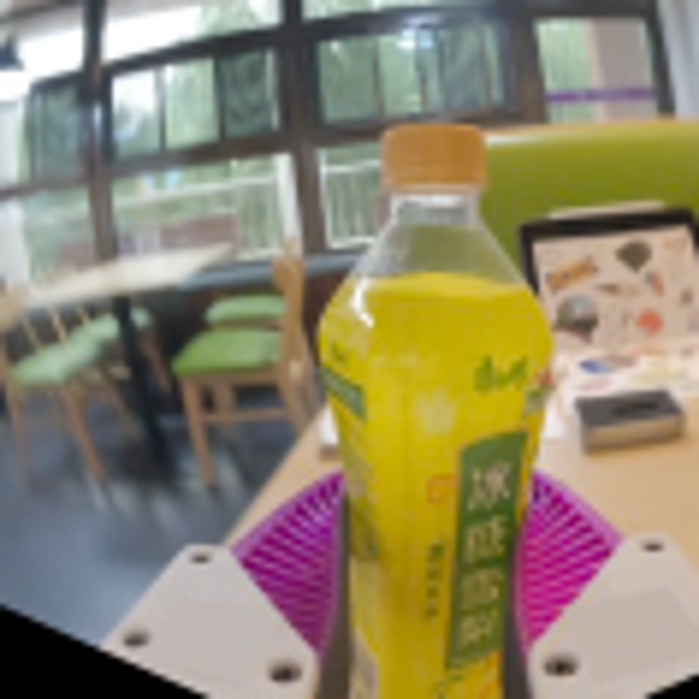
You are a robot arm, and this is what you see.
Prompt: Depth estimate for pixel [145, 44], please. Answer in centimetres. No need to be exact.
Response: Estimated at 265cm.

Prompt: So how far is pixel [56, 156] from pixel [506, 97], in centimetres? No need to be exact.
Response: Roughly 289cm.

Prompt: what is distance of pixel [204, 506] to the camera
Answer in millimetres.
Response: Close to 1769mm.

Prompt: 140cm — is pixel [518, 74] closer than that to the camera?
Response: no

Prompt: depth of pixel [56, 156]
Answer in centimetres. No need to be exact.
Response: 280cm.

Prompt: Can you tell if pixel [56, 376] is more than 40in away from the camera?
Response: yes

